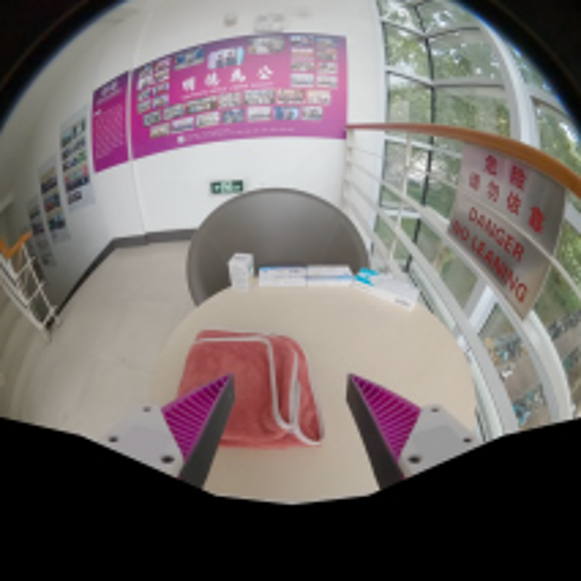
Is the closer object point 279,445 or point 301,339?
point 279,445

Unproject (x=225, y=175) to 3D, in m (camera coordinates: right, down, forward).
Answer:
(-0.636, -1.108, 2.067)

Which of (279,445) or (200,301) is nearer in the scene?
(279,445)

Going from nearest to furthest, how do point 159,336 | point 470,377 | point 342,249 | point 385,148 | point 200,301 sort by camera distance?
point 470,377 < point 200,301 < point 342,249 < point 159,336 < point 385,148

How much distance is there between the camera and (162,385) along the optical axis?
33.8cm

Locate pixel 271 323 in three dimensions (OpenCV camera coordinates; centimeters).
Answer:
(-3.7, 6.4, 46.3)

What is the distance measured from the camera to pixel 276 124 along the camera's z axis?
1754 millimetres

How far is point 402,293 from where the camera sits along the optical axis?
500mm

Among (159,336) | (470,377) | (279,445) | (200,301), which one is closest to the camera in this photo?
(279,445)

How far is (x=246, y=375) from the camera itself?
311 millimetres

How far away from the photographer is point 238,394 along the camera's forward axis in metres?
0.29

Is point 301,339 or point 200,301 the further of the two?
point 200,301

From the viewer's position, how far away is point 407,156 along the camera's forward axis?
83.0 centimetres

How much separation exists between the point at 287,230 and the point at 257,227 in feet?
0.48

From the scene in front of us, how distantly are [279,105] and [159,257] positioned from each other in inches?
74.23

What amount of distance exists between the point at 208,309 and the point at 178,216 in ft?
7.43

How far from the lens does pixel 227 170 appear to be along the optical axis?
2033 mm

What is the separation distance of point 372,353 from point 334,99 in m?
2.17

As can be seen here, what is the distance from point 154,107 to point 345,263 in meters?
2.38

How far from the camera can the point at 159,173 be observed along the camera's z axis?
1992mm

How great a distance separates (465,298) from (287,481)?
211.9cm

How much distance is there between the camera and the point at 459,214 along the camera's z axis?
539mm

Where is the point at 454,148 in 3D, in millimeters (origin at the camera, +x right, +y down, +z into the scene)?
(1540, -1332, 1521)
